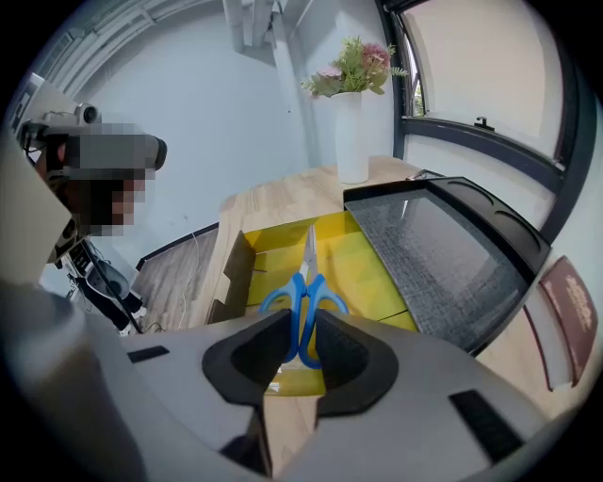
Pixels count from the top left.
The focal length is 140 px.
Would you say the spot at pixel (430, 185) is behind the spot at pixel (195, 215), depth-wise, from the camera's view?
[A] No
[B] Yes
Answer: [A]
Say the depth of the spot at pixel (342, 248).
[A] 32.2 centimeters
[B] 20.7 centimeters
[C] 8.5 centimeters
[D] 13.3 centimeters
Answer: [B]
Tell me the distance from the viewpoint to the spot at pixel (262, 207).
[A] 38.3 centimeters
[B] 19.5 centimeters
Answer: [A]
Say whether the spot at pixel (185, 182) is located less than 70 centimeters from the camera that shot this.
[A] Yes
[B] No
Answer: [B]
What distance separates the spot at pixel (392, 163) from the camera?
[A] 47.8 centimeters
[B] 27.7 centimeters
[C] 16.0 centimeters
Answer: [A]
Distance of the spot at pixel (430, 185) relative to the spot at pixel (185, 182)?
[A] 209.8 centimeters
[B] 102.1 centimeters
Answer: [A]
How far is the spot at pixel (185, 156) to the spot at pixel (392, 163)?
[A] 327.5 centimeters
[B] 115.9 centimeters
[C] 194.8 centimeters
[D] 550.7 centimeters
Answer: [C]
